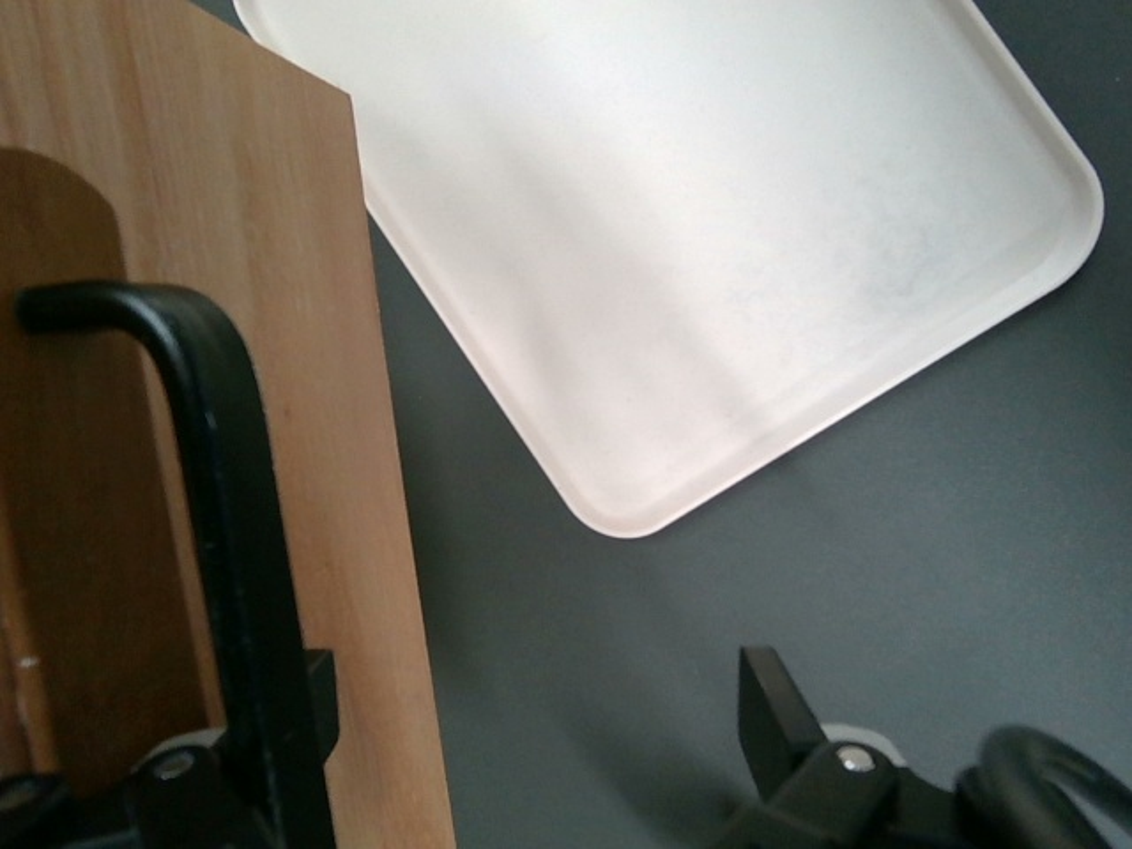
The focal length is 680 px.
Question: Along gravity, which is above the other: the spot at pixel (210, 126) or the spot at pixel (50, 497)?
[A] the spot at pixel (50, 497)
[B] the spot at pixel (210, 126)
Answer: [A]

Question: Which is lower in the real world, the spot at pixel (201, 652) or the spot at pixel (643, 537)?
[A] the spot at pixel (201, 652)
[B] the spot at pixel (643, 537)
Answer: [B]

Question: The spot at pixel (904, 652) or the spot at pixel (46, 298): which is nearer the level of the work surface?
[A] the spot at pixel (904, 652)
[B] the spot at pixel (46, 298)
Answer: [A]

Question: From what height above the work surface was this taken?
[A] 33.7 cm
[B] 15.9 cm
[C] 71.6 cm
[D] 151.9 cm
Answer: [A]

